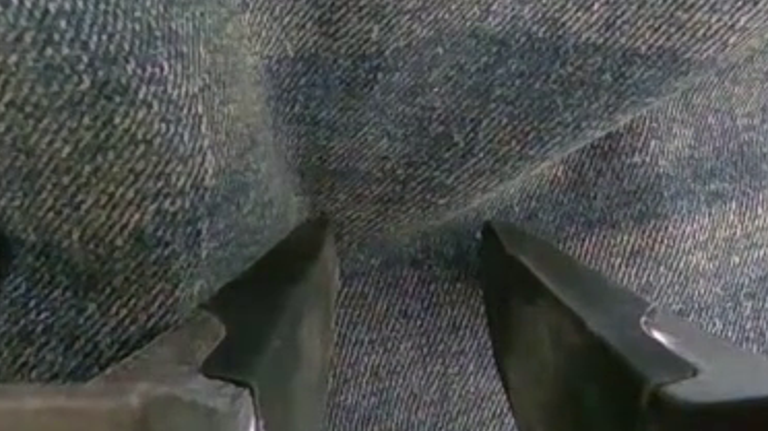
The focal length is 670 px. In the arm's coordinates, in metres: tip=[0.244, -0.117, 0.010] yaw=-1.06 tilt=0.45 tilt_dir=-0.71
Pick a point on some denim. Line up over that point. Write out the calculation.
Denim: at (397, 133)
Where the gripper would land: (392, 249)
Error right in the picture ≈ -0.002 m
Error up in the picture ≈ 0.021 m
Picture right, in the arm's axes = (cos(yaw), sin(yaw)) = (cos(-1.06), sin(-1.06)) = (0.489, -0.872)
Picture up, in the arm's axes = (-sin(yaw), cos(yaw)) = (0.872, 0.489)
Move = error right × picture right + error up × picture up = -0.002 × (0.489, -0.872) + 0.021 × (0.872, 0.489) = (0.017, 0.012) m
Target = tip + move = (0.244, -0.117) + (0.017, 0.012) = (0.261, -0.105) m
Distance to move = √(0.017² + 0.012²) = 0.021 m
Lined up before moving (within 0.02 m)? 0.021 ≥ 0.02, so no
